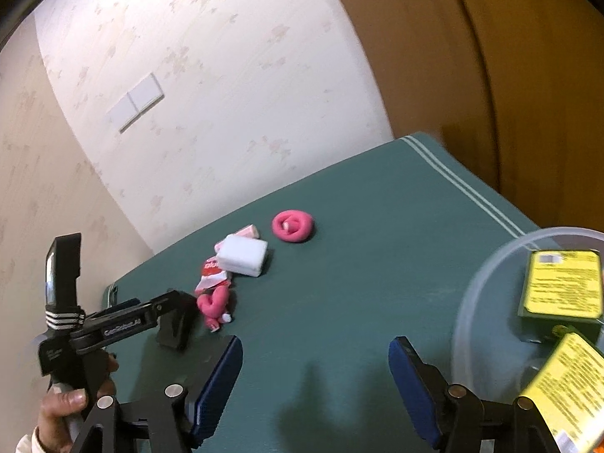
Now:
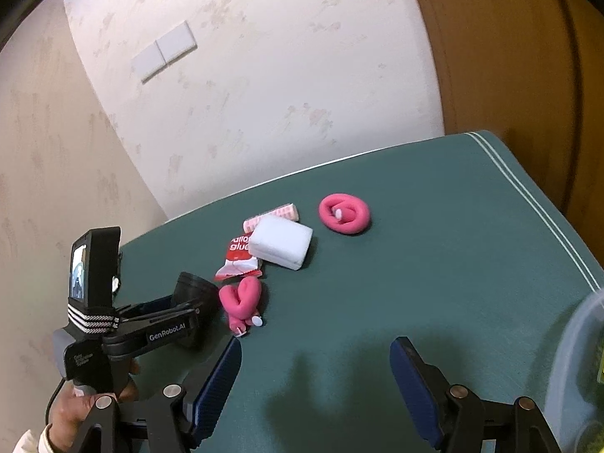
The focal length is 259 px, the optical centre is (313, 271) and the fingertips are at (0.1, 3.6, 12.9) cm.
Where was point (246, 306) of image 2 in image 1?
[216, 306]
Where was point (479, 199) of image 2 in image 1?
[409, 192]
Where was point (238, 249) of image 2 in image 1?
[211, 267]
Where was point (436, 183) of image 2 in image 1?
[371, 187]
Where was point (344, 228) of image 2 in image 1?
[292, 237]
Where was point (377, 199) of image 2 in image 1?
[322, 210]
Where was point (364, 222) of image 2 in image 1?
[307, 230]
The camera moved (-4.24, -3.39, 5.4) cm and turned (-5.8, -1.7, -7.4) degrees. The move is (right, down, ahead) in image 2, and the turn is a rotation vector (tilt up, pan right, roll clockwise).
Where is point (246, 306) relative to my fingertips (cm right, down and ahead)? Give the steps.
Same point in image 1: (216, 306)
Lens distortion: small
With the camera's turn undone = (216, 306) rotated by (5.8, 1.7, 7.4) degrees = (223, 267)
Parallax in y = 267 - 306 = -39 px
Pixels from centre = 267 - 271 = -4 px
Depth = (focal length * move down - pixels from centre * move ahead) / parallax = (259 * (-3.39) - (-4) * 5.4) / (-39) = (-878.01 - (-21.6)) / (-39) = -856.41 / (-39) = 22.0 cm
Right of the camera ~ -5.8 cm
Down from the camera ~ 3.1 cm
From the fingertips = (right, down, depth) - fingertips = (-5.8, 3.1, 22.0) - (0.1, 3.6, 12.9) = (-5.9, -0.5, 9.1) cm
If I closed now, would that point be between the fingertips? no
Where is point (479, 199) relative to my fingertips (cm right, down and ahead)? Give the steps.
Same point in image 1: (409, 192)
Lens distortion: too large to triangulate
Estimated depth ~ 24.7 cm
Right of the camera ~ 19.4 cm
Down from the camera ~ -8.4 cm
From the fingertips = (right, down, depth) - fingertips = (19.4, -8.4, 24.7) - (0.1, 3.6, 12.9) = (19.3, -12.0, 11.8) cm
If I closed now, would that point be between the fingertips? no
